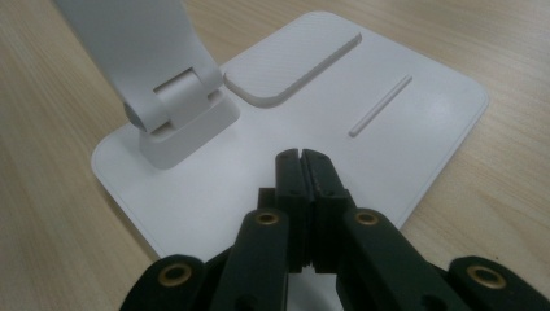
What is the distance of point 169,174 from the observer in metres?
0.12

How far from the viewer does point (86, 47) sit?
0.09 meters

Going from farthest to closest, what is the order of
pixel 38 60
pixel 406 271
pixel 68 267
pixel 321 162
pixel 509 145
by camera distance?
pixel 38 60 > pixel 509 145 > pixel 68 267 > pixel 321 162 > pixel 406 271

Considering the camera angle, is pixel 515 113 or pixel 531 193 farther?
pixel 515 113

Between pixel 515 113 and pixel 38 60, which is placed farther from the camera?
pixel 38 60

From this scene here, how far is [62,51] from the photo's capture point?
206 millimetres

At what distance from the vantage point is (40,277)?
11.3 centimetres

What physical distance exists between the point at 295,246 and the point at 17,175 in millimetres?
153

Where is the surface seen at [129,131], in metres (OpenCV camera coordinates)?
(-0.068, -0.011, 0.132)

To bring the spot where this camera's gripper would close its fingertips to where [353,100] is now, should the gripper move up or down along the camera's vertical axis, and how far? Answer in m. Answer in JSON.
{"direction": "up", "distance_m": 0.034}

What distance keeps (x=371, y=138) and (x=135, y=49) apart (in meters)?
0.10

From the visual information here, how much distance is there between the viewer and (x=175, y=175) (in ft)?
0.39

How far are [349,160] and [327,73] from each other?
5.7cm

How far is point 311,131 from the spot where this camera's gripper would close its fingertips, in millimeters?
28

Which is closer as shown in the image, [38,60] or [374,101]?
[374,101]

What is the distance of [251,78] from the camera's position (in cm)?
14.8

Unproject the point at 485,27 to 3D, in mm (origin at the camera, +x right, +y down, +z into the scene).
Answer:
(153, -93, 203)

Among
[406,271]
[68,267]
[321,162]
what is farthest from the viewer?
[68,267]

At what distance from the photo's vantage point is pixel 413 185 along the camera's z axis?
0.378 feet

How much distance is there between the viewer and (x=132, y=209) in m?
0.11

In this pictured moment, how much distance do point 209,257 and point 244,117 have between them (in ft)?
0.22

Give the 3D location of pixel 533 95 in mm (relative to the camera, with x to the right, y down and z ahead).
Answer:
(149, -35, 161)

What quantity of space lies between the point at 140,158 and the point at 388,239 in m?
0.11

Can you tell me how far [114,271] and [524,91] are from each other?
0.759ft

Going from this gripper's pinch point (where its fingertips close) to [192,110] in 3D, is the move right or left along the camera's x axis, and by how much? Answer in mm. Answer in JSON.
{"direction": "left", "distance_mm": 43}

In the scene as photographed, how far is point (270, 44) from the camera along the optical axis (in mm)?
166

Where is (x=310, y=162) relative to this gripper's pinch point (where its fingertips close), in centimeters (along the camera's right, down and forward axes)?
(0.3, -0.4, -2.1)
